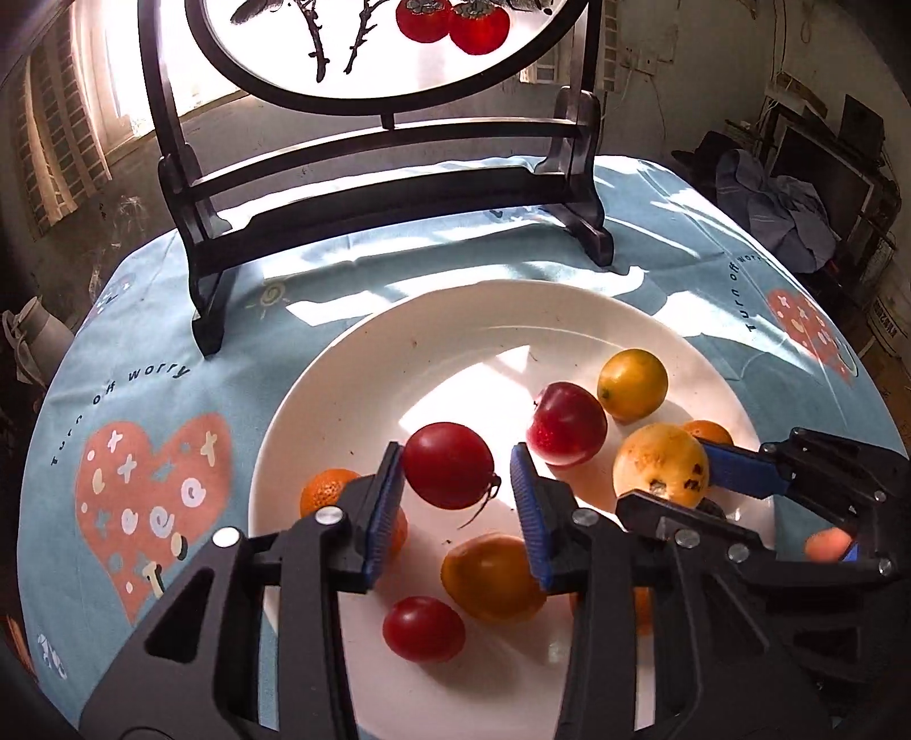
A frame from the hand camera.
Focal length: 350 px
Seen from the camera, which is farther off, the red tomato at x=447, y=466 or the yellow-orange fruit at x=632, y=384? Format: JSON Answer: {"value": "yellow-orange fruit"}
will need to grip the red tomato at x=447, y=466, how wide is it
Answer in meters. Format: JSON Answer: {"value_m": 0.029}
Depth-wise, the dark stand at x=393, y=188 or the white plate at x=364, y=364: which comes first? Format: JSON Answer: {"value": "white plate"}
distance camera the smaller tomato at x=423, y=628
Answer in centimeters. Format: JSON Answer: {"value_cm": 9.8}
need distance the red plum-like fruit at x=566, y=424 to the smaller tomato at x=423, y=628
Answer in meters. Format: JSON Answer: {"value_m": 0.102}
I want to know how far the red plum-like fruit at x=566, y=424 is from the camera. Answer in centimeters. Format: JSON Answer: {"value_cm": 14.6}
